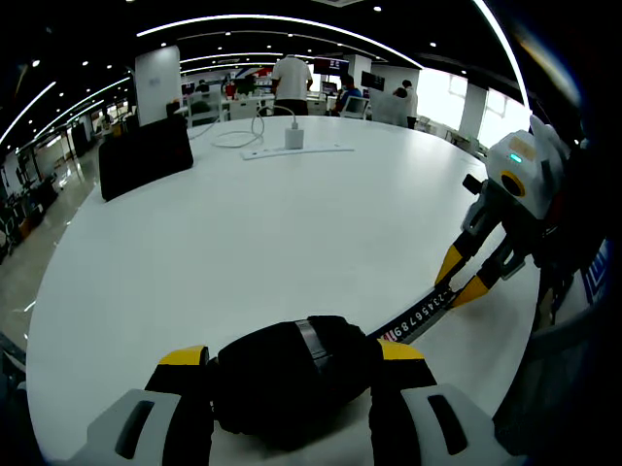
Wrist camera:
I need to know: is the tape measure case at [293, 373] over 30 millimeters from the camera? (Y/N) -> Y
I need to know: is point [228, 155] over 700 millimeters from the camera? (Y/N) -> N
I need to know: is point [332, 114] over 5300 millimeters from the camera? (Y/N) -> N
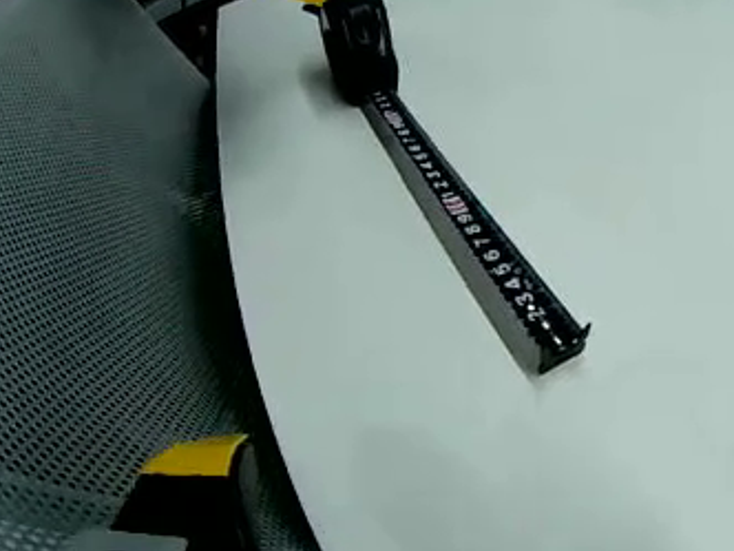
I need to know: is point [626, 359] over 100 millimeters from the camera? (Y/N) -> Y
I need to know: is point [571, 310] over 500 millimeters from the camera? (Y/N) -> N
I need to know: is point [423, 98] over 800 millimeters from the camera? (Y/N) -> N
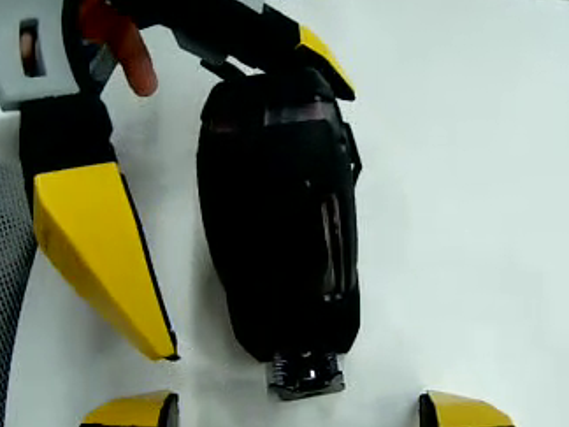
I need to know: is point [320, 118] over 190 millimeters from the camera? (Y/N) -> N
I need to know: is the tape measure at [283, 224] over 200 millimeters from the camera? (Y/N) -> N
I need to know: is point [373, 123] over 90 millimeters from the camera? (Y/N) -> Y
